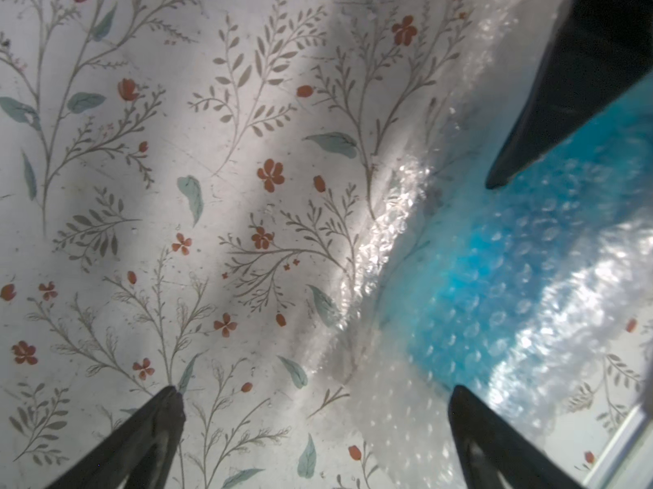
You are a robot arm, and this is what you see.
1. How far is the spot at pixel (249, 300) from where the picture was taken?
172 millimetres
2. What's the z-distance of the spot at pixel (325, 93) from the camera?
158 millimetres
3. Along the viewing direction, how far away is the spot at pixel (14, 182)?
158 millimetres
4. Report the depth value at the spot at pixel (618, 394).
189 millimetres
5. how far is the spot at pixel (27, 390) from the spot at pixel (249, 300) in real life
166 millimetres
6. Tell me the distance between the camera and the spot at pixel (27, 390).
175 millimetres
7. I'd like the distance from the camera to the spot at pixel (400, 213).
168 millimetres
